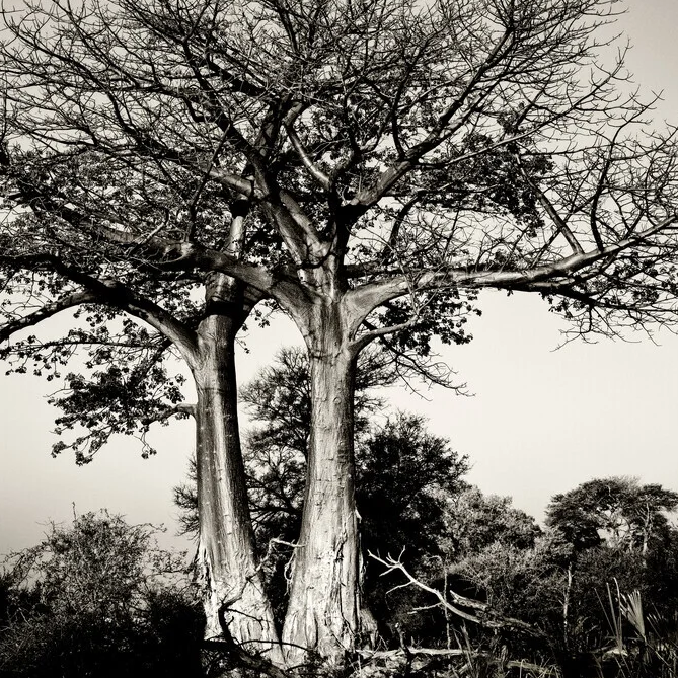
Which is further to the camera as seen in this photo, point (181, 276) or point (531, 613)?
point (181, 276)

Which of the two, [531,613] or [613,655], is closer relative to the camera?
[613,655]

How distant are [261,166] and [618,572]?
830cm

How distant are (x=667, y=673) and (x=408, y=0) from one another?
9034 millimetres

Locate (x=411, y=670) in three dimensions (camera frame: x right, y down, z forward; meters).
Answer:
(0.81, 3.74, 9.04)

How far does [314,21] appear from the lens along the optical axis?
10054 mm

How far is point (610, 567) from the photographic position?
13115 millimetres

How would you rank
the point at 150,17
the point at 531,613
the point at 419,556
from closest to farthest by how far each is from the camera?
the point at 531,613 → the point at 150,17 → the point at 419,556

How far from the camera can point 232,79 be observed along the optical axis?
10.9m

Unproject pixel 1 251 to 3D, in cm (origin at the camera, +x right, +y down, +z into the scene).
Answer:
(-450, -116, 1018)

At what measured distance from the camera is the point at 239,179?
36.7 feet

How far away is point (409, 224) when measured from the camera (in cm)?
1192

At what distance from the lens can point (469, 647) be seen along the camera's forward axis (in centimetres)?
512

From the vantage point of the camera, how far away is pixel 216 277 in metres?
12.3

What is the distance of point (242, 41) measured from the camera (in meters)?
10.7

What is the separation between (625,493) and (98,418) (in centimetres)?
2376

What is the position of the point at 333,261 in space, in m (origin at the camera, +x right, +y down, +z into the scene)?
(-0.08, -1.10, 11.18)

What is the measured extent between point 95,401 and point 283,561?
5633 millimetres

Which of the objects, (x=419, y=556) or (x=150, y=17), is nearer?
(x=150, y=17)

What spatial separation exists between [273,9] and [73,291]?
5.07 meters

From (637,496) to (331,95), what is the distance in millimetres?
25228

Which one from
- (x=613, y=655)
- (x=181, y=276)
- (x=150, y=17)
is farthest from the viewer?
(x=181, y=276)

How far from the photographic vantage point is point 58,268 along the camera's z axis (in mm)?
10122
